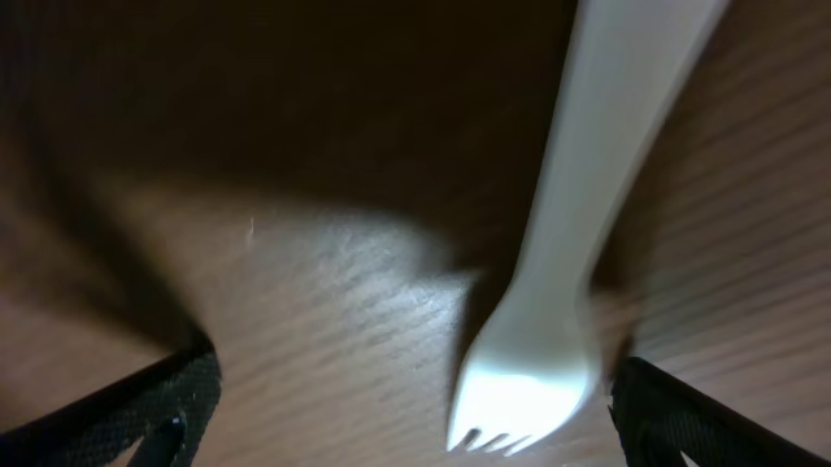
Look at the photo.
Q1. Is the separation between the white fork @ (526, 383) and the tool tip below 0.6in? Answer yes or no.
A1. no

